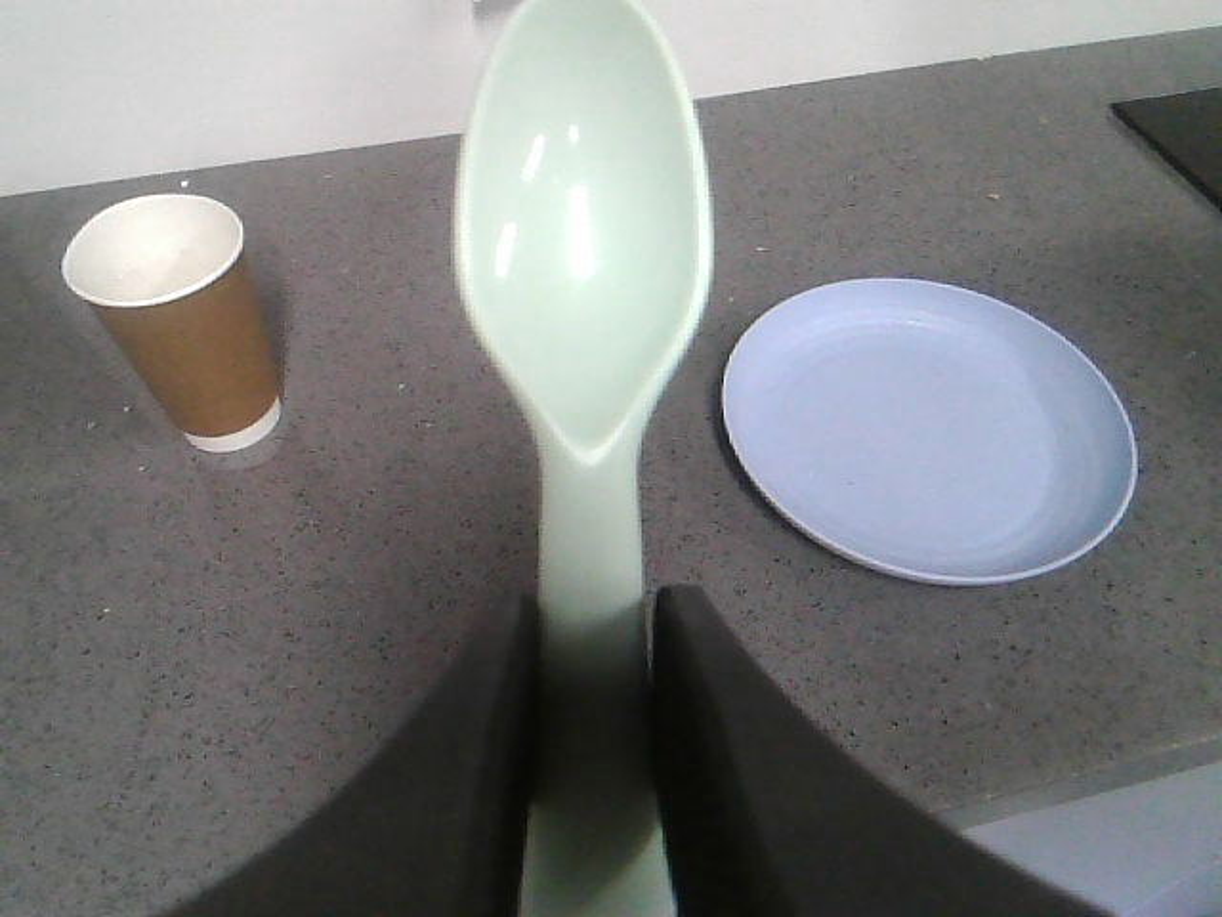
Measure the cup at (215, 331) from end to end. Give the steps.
True size ≈ 14.4 cm
Edge pixels: (116, 204), (279, 414)
Size in pixels = sqrt((279 - 116)^2 + (414 - 204)^2) = 266 px
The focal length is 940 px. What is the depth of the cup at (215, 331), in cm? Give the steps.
Depth = focal length * true size / size in pixels = 940 * 14.4 / 266 = 50.9 cm
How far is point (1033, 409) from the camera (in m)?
0.560
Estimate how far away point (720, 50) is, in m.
0.787
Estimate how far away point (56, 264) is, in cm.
67.5
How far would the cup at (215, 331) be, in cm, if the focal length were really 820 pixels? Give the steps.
Depth = focal length * true size / size in pixels = 820 * 14.4 / 266 = 44.4 cm
